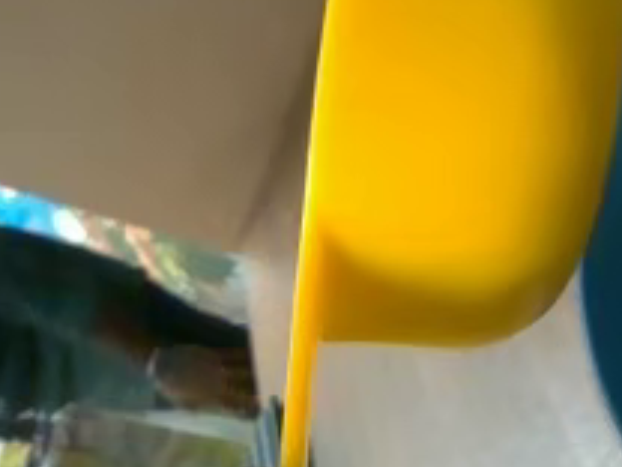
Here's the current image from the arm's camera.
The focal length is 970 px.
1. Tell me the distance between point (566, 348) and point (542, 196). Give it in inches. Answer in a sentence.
The vector from point (566, 348) to point (542, 196) has a length of 13.4 in.
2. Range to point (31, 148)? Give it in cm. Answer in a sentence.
In this image, the depth of point (31, 148) is roughly 101.7 cm.
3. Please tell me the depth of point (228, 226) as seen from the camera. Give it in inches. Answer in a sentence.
The camera is separated from point (228, 226) by 43.0 in.
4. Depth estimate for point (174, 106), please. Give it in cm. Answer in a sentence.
The camera is separated from point (174, 106) by 101.2 cm.
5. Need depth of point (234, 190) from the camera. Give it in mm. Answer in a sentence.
Relative to the camera, point (234, 190) sits at a depth of 1071 mm.
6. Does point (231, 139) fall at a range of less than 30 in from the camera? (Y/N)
N.
